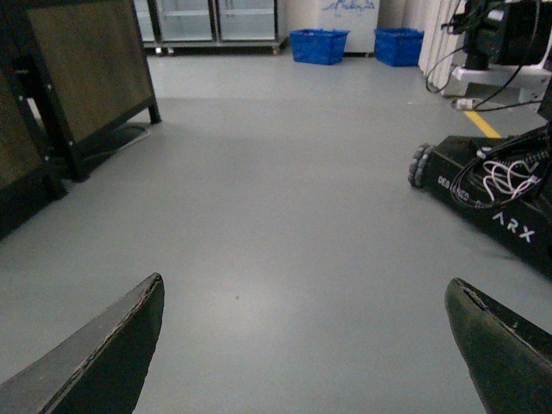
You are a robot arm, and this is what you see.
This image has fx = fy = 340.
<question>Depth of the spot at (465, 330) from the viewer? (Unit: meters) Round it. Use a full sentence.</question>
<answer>From where the picture was taken, the spot at (465, 330) is about 0.09 m away.</answer>
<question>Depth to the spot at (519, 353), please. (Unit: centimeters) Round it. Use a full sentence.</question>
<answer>The z-distance from the camera to the spot at (519, 353) is 7 cm.</answer>
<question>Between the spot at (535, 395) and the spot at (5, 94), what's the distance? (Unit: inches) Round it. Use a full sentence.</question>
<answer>Measured in 3D, the distance from the spot at (535, 395) to the spot at (5, 94) is 51 in.</answer>
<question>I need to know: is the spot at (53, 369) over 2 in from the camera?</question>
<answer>Yes</answer>
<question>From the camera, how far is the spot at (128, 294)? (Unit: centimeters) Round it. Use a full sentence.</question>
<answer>Along the camera's viewing axis, the spot at (128, 294) is 9 cm out.</answer>
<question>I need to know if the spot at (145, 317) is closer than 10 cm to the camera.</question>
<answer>Yes</answer>
